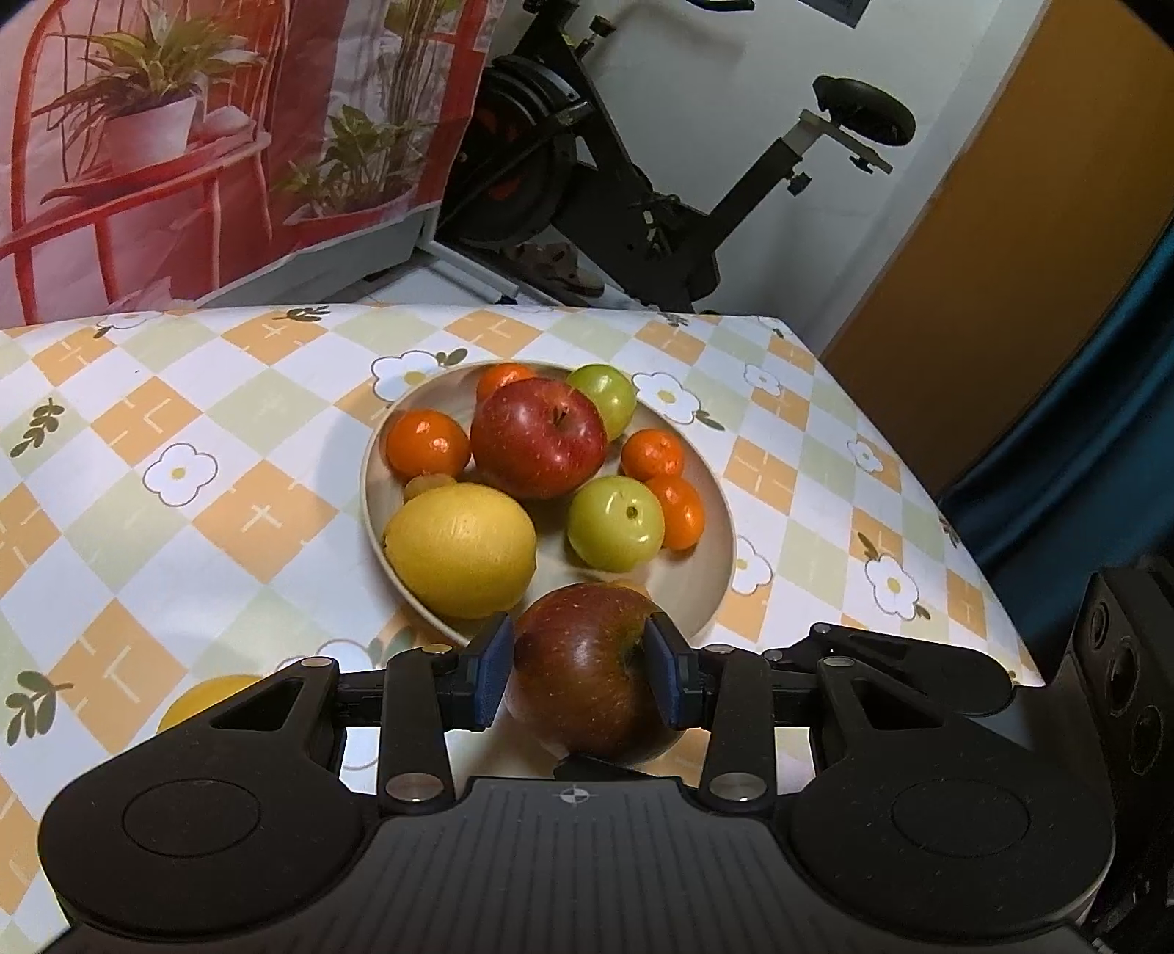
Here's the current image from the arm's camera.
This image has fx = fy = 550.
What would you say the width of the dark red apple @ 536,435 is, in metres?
0.066 m
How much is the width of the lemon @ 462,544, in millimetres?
60 mm
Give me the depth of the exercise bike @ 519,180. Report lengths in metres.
1.119 m
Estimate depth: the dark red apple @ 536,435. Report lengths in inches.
9.8 in
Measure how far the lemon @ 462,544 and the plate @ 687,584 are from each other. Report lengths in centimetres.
13.2 cm
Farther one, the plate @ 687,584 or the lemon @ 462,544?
the plate
